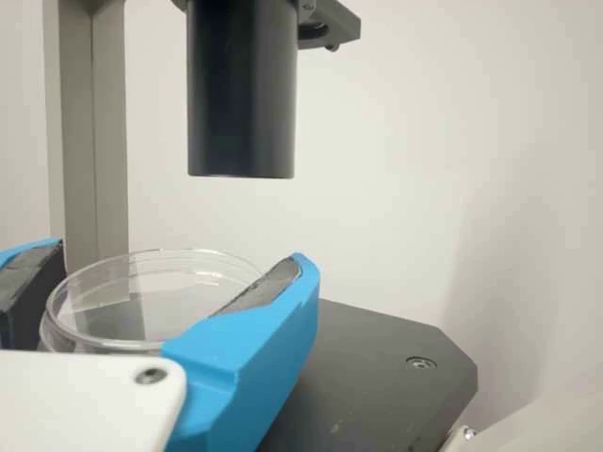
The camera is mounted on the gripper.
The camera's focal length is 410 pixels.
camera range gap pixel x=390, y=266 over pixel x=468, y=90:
6.6 centimetres
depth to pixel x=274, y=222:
49.0 centimetres
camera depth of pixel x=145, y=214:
61.5 centimetres
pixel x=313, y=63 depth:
41.3 centimetres
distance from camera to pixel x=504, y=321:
34.7 centimetres
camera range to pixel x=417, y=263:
39.0 centimetres
